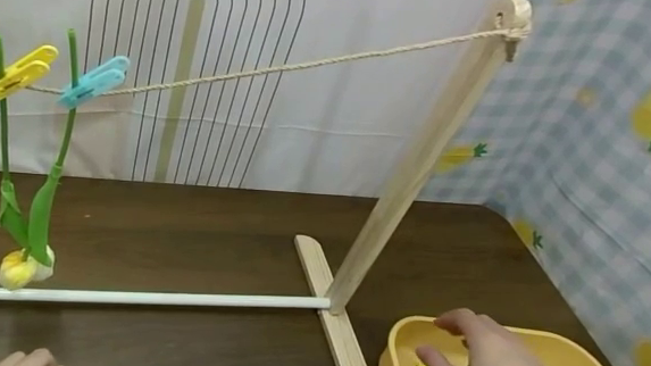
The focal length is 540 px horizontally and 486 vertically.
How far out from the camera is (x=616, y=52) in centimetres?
77.7

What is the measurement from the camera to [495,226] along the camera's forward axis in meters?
0.93

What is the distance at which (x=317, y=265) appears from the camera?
734 millimetres

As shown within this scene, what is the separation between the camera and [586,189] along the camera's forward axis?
0.81 metres

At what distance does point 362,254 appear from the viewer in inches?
23.56

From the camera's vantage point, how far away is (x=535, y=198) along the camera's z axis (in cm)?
89.8

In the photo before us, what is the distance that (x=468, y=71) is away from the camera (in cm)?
42.1

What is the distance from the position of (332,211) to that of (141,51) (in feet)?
1.29

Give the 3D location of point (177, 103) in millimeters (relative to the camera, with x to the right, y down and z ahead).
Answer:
(-186, -110, 665)

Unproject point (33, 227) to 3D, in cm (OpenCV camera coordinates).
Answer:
(-24.3, 4.5, 42.5)

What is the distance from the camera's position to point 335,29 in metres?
0.63

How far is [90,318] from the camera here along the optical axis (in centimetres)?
57.7

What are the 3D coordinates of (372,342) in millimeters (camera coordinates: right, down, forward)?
(46, 196, 681)

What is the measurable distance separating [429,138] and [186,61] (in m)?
0.31
